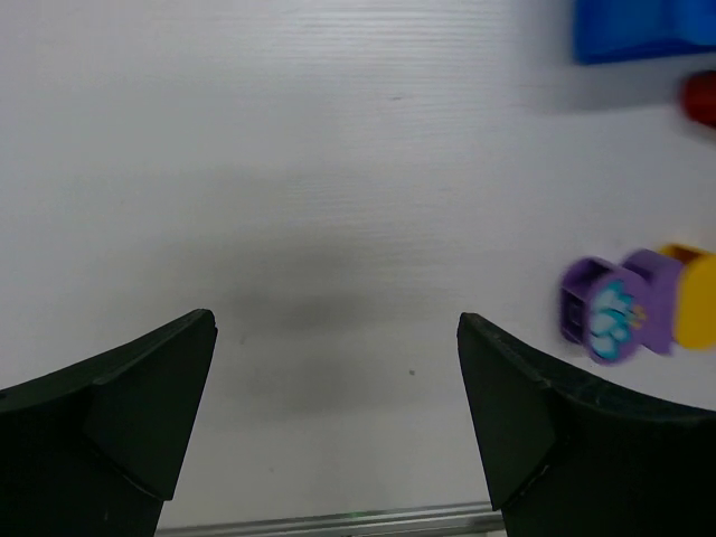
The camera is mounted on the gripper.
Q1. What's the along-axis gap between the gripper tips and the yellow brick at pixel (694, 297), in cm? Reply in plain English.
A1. 7 cm ahead.

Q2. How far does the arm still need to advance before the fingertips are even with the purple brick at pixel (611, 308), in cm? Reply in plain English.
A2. Looks like 7 cm.

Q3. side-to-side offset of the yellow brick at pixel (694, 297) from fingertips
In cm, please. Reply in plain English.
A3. Should be 21 cm right.

